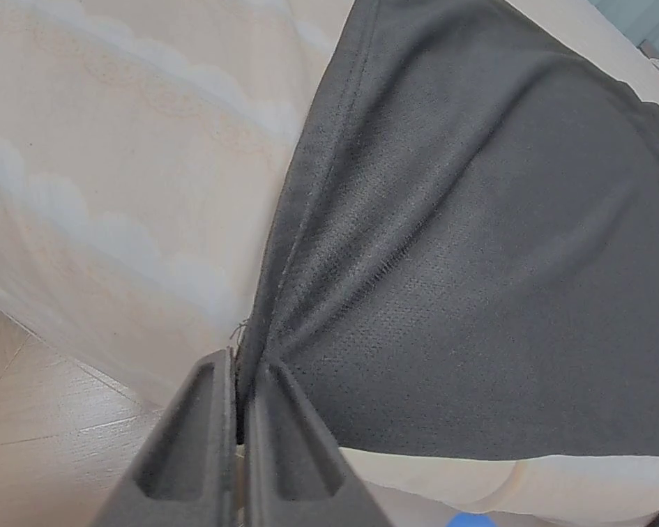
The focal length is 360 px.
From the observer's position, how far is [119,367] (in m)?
0.158

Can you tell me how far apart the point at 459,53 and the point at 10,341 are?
0.602m

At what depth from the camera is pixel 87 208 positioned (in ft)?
0.339

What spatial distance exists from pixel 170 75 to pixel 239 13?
6.3cm

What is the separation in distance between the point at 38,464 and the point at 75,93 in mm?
504

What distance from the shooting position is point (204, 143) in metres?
0.124

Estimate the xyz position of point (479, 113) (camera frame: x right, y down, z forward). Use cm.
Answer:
(9.0, -8.1, 19.5)

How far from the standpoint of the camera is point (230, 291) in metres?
0.120

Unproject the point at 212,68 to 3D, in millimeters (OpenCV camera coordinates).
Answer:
(-49, -84, 135)

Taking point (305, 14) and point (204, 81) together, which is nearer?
point (204, 81)

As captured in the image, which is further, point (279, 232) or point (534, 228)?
point (534, 228)

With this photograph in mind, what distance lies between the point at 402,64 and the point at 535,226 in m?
0.116

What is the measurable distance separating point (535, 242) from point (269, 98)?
15.4 cm

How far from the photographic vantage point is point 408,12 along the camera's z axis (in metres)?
0.215

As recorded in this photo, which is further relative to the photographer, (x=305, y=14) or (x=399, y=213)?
(x=305, y=14)

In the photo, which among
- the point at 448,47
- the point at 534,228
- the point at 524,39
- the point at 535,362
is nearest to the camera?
the point at 535,362

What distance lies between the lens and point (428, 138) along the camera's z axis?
6.77 inches

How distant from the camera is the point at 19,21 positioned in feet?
0.315

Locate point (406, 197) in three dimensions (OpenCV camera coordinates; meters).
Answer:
(0.033, -0.027, 0.153)

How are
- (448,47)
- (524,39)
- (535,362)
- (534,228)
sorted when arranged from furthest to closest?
(524,39) > (448,47) > (534,228) > (535,362)

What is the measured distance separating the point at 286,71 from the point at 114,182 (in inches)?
3.80

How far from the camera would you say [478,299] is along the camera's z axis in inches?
6.20

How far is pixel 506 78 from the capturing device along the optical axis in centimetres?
22.3
